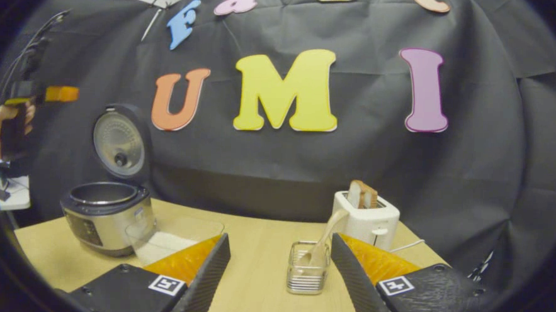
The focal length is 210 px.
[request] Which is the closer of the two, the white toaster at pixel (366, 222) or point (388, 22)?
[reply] white toaster at pixel (366, 222)
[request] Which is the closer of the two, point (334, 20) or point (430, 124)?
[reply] point (430, 124)
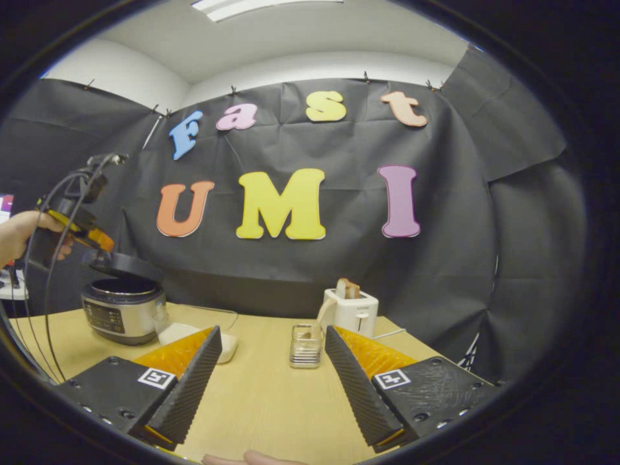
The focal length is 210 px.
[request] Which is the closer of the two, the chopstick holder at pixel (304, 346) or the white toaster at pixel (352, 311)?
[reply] chopstick holder
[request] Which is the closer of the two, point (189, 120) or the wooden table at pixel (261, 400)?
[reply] wooden table at pixel (261, 400)
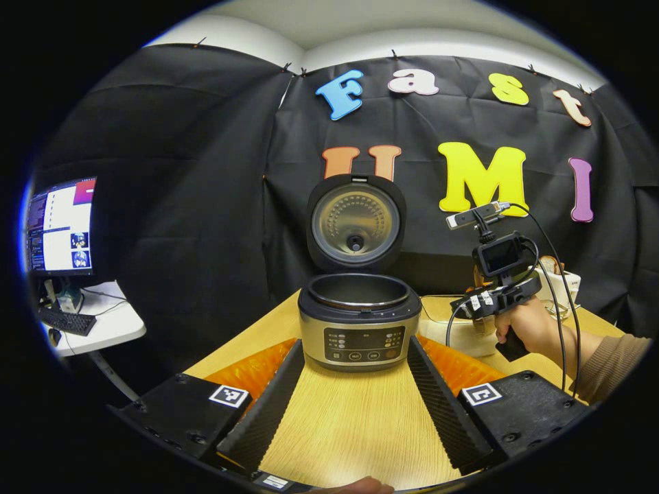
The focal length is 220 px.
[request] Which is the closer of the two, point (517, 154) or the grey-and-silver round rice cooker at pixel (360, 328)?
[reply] grey-and-silver round rice cooker at pixel (360, 328)
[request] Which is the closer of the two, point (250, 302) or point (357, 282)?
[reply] point (357, 282)
